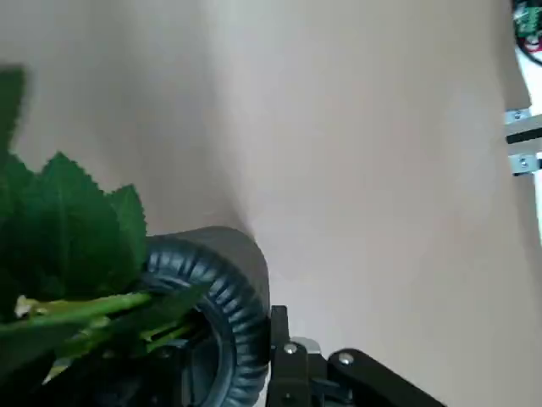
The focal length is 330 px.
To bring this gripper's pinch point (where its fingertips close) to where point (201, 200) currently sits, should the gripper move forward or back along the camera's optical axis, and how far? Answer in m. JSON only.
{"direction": "forward", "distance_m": 0.197}

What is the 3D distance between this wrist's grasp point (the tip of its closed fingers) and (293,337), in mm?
230

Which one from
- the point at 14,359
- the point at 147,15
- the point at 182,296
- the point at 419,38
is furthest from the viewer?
the point at 419,38

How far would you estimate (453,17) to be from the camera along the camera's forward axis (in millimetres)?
385

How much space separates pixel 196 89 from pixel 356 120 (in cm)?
18.3

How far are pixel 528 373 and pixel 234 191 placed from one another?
43.0cm

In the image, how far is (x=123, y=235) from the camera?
12.4 centimetres

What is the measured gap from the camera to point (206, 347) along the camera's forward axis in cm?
11.2

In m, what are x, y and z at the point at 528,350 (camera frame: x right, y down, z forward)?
(0.323, 0.183, 0.410)

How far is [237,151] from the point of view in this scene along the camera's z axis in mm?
358

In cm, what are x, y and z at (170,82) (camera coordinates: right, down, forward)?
(-10.8, -13.0, 34.8)

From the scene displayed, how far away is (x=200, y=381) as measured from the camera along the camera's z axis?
0.281 ft

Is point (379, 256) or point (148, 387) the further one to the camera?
point (379, 256)

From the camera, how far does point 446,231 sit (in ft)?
1.29

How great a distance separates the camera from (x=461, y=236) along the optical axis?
0.40 meters

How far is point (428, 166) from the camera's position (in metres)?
0.39

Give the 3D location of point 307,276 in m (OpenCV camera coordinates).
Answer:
(0.040, 0.081, 0.371)

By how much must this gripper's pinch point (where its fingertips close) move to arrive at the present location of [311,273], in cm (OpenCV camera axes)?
(5.3, 2.3, 21.6)

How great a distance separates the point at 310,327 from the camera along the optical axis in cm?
37.1

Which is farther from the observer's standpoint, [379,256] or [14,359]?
[379,256]

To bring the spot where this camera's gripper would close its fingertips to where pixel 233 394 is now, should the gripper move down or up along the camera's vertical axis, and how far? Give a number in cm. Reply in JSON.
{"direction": "down", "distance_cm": 2.3}

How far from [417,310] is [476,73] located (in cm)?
29.3

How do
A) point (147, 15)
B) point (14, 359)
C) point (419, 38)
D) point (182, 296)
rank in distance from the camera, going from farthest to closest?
1. point (419, 38)
2. point (147, 15)
3. point (182, 296)
4. point (14, 359)

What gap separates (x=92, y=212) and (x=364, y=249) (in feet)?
1.05

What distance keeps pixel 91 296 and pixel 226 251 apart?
71 millimetres

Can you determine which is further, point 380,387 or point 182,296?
point 182,296

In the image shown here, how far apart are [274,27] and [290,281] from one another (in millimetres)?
282
